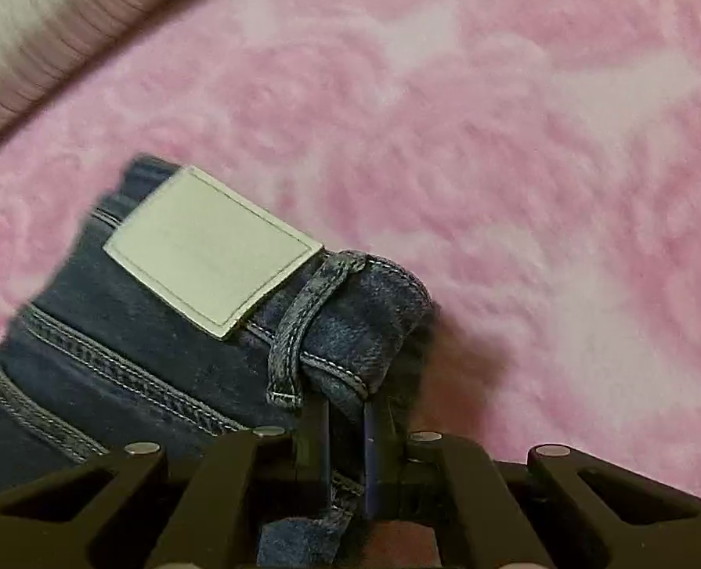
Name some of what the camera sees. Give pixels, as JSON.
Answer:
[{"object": "jeans", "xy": [106, 371]}]

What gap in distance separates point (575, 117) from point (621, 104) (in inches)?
0.88

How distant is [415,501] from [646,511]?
0.038 m

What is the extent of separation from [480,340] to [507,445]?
1.59 inches

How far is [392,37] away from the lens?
30.3 centimetres

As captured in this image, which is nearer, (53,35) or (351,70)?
(351,70)

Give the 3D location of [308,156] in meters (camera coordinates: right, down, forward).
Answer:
(-0.021, -0.063, 0.281)

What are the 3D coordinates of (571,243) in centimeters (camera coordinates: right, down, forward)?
(8.4, -1.5, 21.0)

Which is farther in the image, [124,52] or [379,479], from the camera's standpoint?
[124,52]

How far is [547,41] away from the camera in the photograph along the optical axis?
0.260m

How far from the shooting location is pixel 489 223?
0.227m

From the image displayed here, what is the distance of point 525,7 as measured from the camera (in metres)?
0.276

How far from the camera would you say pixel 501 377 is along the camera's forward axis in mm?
197

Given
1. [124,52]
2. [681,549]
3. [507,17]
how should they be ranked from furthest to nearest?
[124,52] → [507,17] → [681,549]

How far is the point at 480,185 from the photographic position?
9.31 inches

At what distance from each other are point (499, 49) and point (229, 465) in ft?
0.827

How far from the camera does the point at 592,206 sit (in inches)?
8.38

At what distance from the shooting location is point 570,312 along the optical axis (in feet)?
0.654
